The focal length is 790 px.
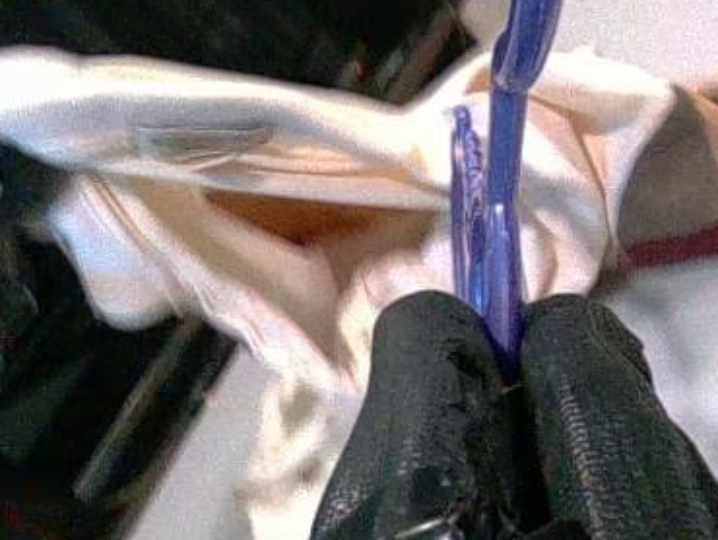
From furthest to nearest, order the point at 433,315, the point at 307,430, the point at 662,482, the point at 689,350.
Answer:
the point at 307,430 → the point at 689,350 → the point at 433,315 → the point at 662,482

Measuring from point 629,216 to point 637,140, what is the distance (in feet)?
0.104

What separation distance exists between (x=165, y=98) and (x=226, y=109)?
20mm

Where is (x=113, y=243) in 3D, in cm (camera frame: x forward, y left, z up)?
(31.2, 9.4, 1.0)

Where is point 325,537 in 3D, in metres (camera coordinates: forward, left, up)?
(0.064, 0.003, -0.021)

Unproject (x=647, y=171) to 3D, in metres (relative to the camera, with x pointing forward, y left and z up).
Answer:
(0.273, -0.104, 0.035)

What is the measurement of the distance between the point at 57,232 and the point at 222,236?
62 millimetres

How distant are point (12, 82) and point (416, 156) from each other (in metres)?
0.141

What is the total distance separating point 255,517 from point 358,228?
210mm

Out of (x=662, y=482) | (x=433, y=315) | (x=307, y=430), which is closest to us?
(x=662, y=482)

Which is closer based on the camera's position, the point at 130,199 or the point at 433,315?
the point at 433,315

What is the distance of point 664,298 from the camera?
28.7 centimetres

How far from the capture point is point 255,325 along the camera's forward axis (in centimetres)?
31.9

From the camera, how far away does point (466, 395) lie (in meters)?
0.071

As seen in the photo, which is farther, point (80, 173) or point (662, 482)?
point (80, 173)

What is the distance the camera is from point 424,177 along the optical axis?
0.868 ft

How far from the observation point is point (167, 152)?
0.288 m

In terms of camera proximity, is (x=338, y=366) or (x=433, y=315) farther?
(x=338, y=366)

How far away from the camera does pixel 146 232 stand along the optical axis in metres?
0.309

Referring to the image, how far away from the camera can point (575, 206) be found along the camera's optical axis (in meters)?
0.268

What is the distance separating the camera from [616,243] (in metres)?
0.289

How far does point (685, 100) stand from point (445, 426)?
0.236m

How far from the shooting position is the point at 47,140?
28.5 centimetres
